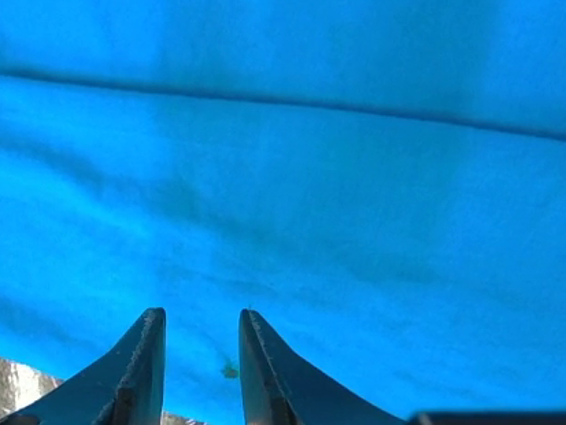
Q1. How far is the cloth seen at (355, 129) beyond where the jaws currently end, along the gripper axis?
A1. ~36 mm.

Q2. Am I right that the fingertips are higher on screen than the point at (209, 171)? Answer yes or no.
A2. No.

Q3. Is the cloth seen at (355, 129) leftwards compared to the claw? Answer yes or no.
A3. No.

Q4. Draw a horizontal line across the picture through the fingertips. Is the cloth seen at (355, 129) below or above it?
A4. Above.

